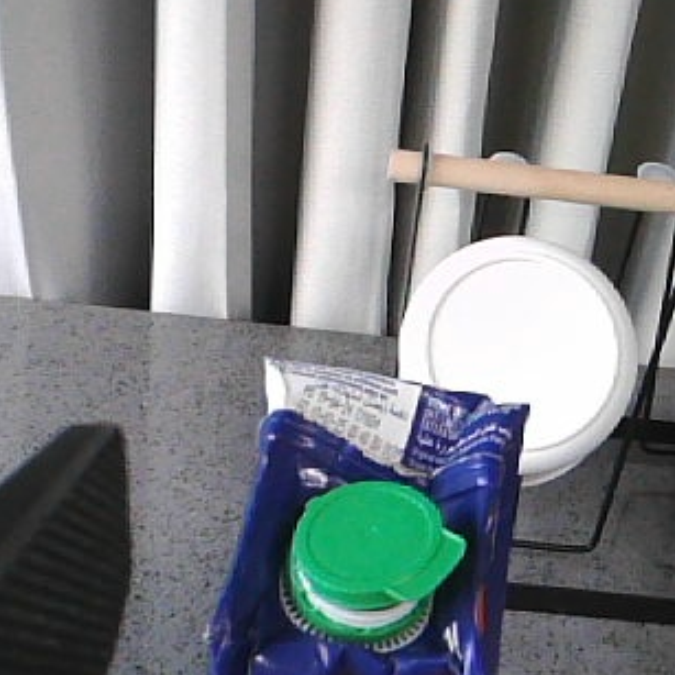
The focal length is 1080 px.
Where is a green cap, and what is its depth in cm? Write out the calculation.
Pixel: (374, 548)
Endpoints: (291, 559), (458, 559)
Size in the image = 458 - 291 = 167 px
Physical size ≈ 3.4 cm
Distance = focal length × physical size / size in the image = 1080 × 3.4 / 167 = 22.0 cm
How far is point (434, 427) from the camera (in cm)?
25.6
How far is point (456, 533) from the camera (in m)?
0.230
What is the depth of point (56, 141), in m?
0.599
